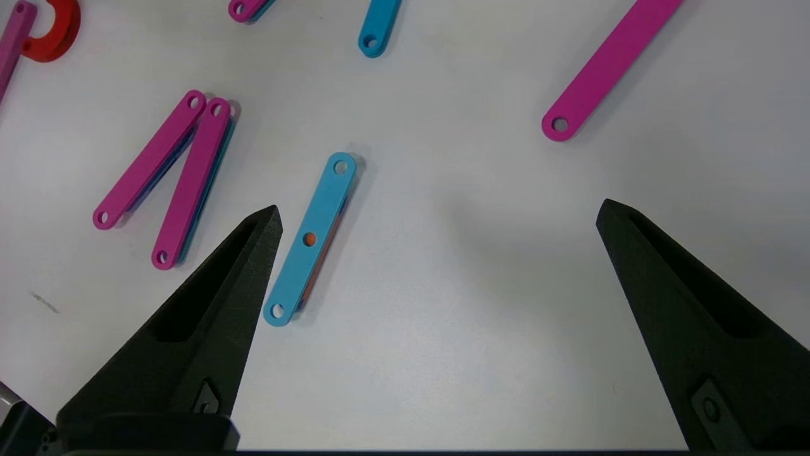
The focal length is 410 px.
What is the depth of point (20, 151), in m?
0.352
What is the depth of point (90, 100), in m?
0.338
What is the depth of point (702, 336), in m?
0.078
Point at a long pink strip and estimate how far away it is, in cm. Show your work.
Location: (164, 143)
Edge pixels: (97, 228), (203, 94)
Span in pixels = sqrt((203 - 97)^2 + (228 - 94)^2) = 171 px
Real span: about 13.0 cm
Depth = focal length * real span / span in pixels = 410 * 13.0 / 171 = 31.2 cm
